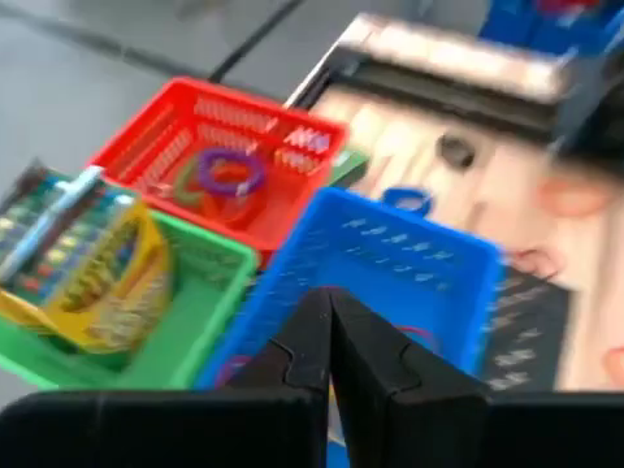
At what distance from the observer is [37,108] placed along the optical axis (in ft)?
6.243

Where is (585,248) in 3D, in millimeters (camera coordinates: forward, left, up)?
(465, -294, -16)

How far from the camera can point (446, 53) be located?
26.18 inches

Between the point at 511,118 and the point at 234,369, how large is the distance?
1.690ft

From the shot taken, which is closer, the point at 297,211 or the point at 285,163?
the point at 297,211

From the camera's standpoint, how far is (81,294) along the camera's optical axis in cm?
19.4

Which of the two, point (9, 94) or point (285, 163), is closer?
point (285, 163)

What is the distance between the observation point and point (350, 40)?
0.692 metres

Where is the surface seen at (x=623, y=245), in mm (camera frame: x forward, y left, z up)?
(468, -335, -12)

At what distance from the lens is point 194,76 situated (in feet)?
6.577

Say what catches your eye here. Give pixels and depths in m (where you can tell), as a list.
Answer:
- purple ring (229, 169)
- green basket (159, 345): 0.265 m
- colourful pack (66, 254): 0.189 m
- blue basket (377, 265): 0.289 m

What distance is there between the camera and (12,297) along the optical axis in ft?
0.585

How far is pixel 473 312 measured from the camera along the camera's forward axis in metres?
0.223

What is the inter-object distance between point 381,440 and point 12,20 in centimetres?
316.4

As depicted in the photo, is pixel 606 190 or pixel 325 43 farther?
pixel 325 43

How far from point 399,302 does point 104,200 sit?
18.8 cm

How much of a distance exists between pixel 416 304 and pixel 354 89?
434mm

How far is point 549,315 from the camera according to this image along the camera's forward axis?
27.8cm
